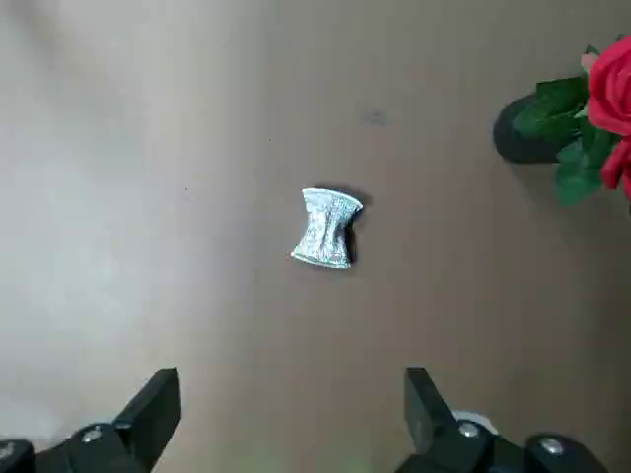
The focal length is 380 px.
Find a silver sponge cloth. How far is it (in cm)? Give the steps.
Location: (325, 227)
Endpoints: (320, 265), (333, 190)
Size in pixels = √((333 - 320)² + (265 - 190)²) = 76 px
Physical size ≈ 11.9 cm
Distance from the camera = focal length · physical size / size in pixels = 380 · 11.9 / 76 = 59.5 cm
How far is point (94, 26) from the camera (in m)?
0.578
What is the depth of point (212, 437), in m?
0.677
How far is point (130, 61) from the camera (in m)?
0.584
